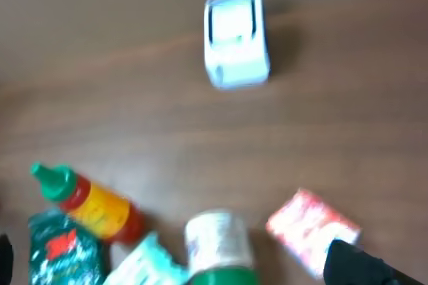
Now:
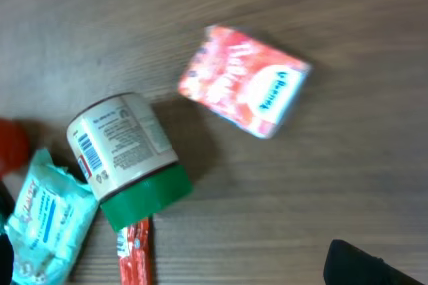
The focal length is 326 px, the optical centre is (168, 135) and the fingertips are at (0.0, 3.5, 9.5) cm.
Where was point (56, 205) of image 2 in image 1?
[149, 277]
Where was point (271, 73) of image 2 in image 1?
[332, 228]
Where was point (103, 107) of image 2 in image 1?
[220, 215]
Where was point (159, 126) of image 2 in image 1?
[248, 243]
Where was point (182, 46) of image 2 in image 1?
[275, 199]
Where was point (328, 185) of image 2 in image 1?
out of view
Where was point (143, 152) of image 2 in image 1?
[236, 252]
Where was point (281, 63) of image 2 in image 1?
[340, 223]
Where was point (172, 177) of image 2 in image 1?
[248, 278]
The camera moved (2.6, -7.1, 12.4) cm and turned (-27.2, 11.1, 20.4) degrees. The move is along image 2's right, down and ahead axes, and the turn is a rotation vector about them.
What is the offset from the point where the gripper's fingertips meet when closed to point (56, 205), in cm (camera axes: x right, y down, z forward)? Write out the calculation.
Match in image 1: (149, 277)
Lens distortion: small
Without the rotation = (149, 277) rotated by (27.2, -11.1, -20.4) degrees = (110, 127)
Shift in y = 127 − 205 = -78 px
Pixels from centre = 127 − 135 = -8 px
Depth = (focal length × move down − pixels from centre × move ahead) / shift = (326 × (-7.1) − (-8) × 12.4) / (-78) = (-2314.6 − (-99.2)) / (-78) = -2215.4 / (-78) = 28.4 cm
Right of the camera = (x − centre x) × depth / focal length = (56 − 168) × 28.4 / 326 = -9.8 cm
Down from the camera = (y − centre y) × depth / focal length = (205 − 135) × 28.4 / 326 = 6.1 cm
From the fingertips = (right, down, depth) − fingertips = (-9.8, 6.1, 28.4) − (0.0, 3.5, 9.5) = (-9.8, 2.6, 18.9) cm
Between the fingers? no
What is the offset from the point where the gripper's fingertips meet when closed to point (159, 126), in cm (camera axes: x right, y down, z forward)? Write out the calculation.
Match in image 1: (248, 243)
Lens distortion: small
Without the rotation = (248, 243) rotated by (27.2, -11.1, -20.4) degrees = (186, 64)
Shift in y = 64 − 126 = -62 px
Pixels from centre = 64 − 135 = -71 px
Depth = (focal length × move down − pixels from centre × move ahead) / shift = (326 × (-7.1) − (-71) × 12.4) / (-62) = (-2314.6 − (-880.4)) / (-62) = -1434.2 / (-62) = 23.1 cm
Right of the camera = (x − centre x) × depth / focal length = (159 − 168) × 23.1 / 326 = -0.6 cm
Down from the camera = (y − centre y) × depth / focal length = (126 − 135) × 23.1 / 326 = -0.6 cm
From the fingertips = (right, down, depth) − fingertips = (-0.6, -0.6, 23.1) − (0.0, 3.5, 9.5) = (-0.6, -4.1, 13.6) cm
Between the fingers? no
